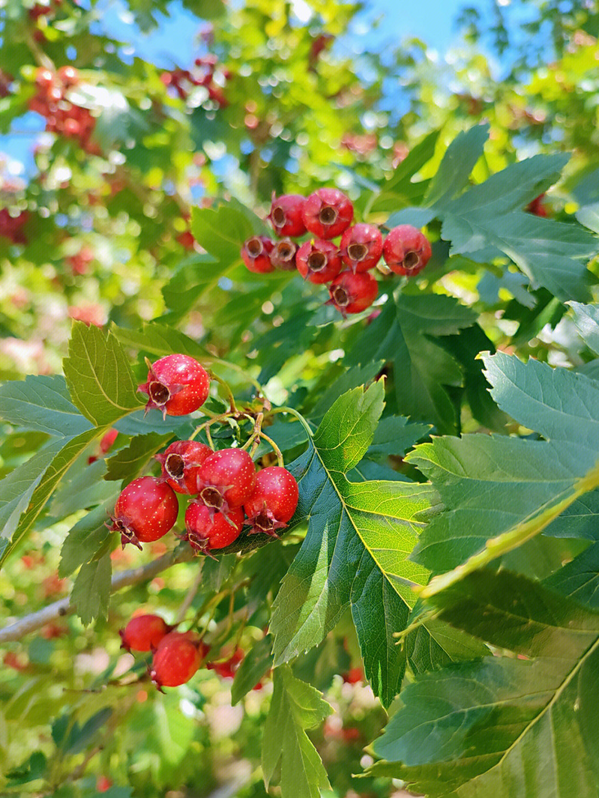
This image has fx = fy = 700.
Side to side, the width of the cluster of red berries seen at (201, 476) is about 4.2 cm.
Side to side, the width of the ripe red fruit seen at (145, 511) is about 1.3 cm.
